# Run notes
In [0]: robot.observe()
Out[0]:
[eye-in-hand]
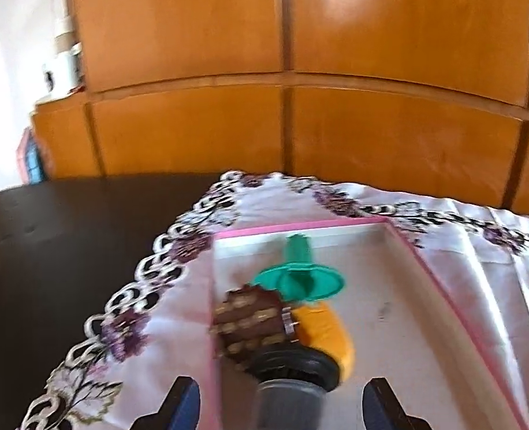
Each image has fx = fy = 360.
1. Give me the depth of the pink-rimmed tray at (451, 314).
24.6 cm
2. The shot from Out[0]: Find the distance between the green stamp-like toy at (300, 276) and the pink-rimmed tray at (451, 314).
12.9 cm
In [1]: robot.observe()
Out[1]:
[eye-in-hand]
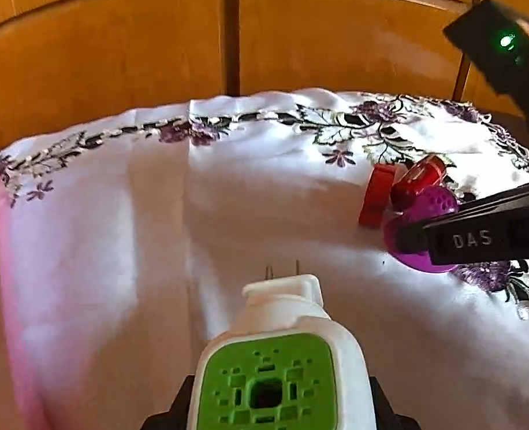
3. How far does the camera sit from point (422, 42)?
47.0 cm
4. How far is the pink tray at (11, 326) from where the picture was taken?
15.5 cm
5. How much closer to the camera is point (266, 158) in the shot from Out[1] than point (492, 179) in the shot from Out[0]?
20.2 cm
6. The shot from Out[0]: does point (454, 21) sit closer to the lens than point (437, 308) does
no
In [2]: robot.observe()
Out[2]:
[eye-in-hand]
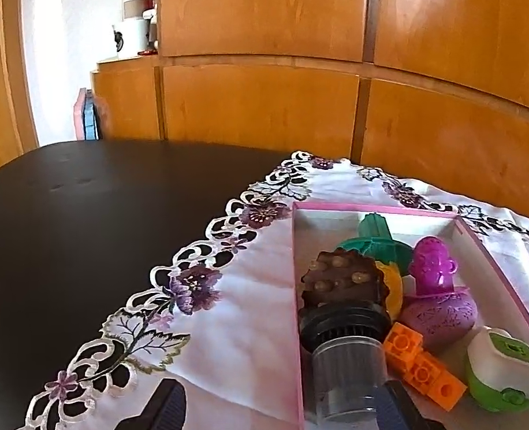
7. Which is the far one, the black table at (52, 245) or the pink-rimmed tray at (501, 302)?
the black table
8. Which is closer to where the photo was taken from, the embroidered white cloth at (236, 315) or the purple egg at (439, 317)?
the purple egg
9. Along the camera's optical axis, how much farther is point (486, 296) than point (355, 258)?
3.9 cm
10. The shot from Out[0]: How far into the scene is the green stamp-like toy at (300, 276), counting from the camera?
29.4 cm
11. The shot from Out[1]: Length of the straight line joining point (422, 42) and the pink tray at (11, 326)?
59.5 cm
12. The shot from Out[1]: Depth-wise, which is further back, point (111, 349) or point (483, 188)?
point (483, 188)
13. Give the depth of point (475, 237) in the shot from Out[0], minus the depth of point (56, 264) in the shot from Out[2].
6.0 cm
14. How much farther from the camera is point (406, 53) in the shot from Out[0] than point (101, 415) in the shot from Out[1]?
33.0 cm
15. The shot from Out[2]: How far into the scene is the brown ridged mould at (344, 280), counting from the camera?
22.4 cm
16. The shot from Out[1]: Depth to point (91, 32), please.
36.3 cm
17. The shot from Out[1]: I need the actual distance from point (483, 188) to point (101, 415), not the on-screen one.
33.9 cm
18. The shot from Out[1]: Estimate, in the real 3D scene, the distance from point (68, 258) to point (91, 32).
31.7 cm
